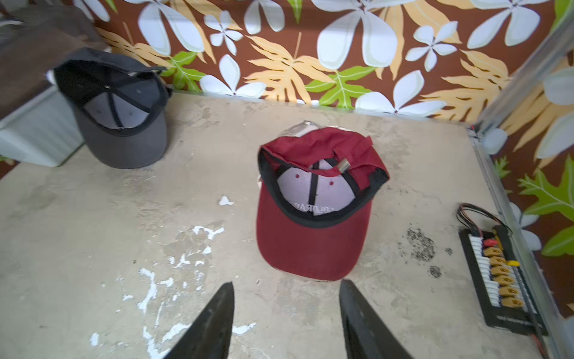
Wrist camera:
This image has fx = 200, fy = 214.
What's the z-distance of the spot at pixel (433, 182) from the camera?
438 mm.
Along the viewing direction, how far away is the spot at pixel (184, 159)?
499 mm.
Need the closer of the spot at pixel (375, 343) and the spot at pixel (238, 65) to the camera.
The spot at pixel (375, 343).
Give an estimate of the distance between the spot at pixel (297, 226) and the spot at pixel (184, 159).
340 mm.
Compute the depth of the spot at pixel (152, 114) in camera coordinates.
509 mm.
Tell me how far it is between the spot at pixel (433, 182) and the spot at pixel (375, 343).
481 mm.
